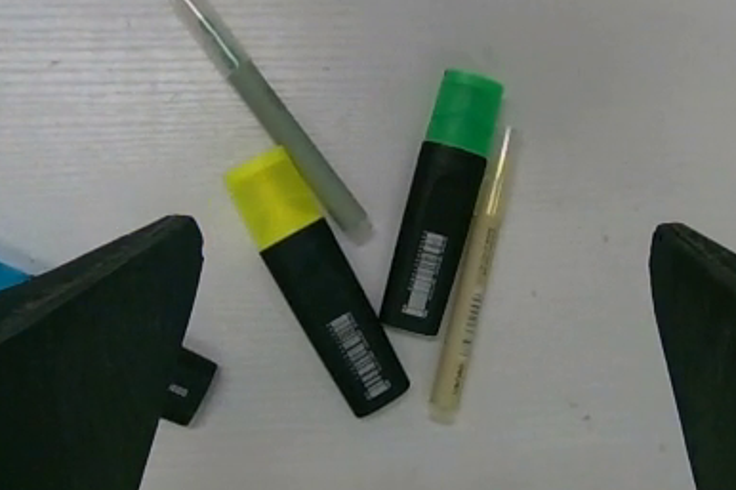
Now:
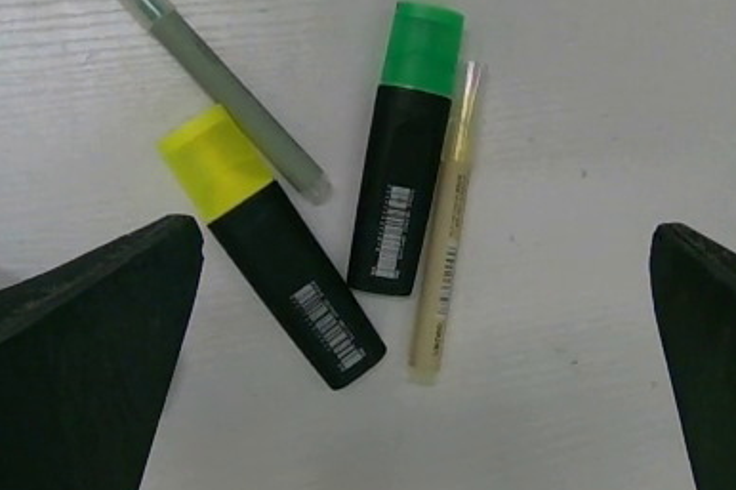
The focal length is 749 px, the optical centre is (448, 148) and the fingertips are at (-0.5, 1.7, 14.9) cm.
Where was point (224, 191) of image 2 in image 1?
[276, 222]
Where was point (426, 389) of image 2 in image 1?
[444, 427]
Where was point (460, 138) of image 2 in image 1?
[493, 195]
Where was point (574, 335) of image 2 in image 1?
[586, 390]
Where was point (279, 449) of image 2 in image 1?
[303, 470]
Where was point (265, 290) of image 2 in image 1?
[305, 317]
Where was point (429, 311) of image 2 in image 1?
[453, 352]
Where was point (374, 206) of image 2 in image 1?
[410, 250]
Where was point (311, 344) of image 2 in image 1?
[342, 371]
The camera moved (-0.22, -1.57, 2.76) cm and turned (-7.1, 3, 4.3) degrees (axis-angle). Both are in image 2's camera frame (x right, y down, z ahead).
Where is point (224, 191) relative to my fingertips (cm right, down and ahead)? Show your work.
In image 1: (276, 222)
Lens distortion: small
Corrected for the turn = (276, 222) rotated by (7.1, -3, -4.3) degrees = (238, 144)
Disparity in y = 144 − 191 = -47 px
Pixels from centre = 144 − 148 = -4 px
Depth = (focal length × move down − pixels from centre × move ahead) ÷ disparity = (749 × (-1.57) − (-4) × 2.76) ÷ (-47) = (-1175.93 − (-11.04)) ÷ (-47) = -1164.89 ÷ (-47) = 24.8 cm
Right of the camera = (x − centre x) × depth ÷ focal length = (224 − 448) × 24.8 ÷ 749 = -7.4 cm
Down from the camera = (y − centre y) × depth ÷ focal length = (191 − 148) × 24.8 ÷ 749 = 1.4 cm
Offset = (right, down, depth) − fingertips = (-7.4, 1.4, 24.8) − (-0.5, 1.7, 14.9) = (-6.9, -0.3, 9.9) cm
Would closing now pinch that exact spot? no
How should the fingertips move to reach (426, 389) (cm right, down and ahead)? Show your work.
In image 1: (444, 427)
Lens distortion: small
Corrected for the turn = (444, 427) rotated by (7.1, -3, -4.3) degrees = (422, 327)
Disparity in y = 327 − 389 = -62 px
Pixels from centre = 327 − 148 = 179 px
Depth = (focal length × move down − pixels from centre × move ahead) ÷ disparity = (749 × (-1.57) − 179 × 2.76) ÷ (-62) = (-1175.93 − 494.04) ÷ (-62) = -1669.97 ÷ (-62) = 26.9 cm
Right of the camera = (x − centre x) × depth ÷ focal length = (426 − 448) × 26.9 ÷ 749 = -0.8 cm
Down from the camera = (y − centre y) × depth ÷ focal length = (389 − 148) × 26.9 ÷ 749 = 8.7 cm
Offset = (right, down, depth) − fingertips = (-0.8, 8.7, 26.9) − (-0.5, 1.7, 14.9) = (-0.3, 7.0, 12.0) cm
Would closing now pinch that exact spot? no
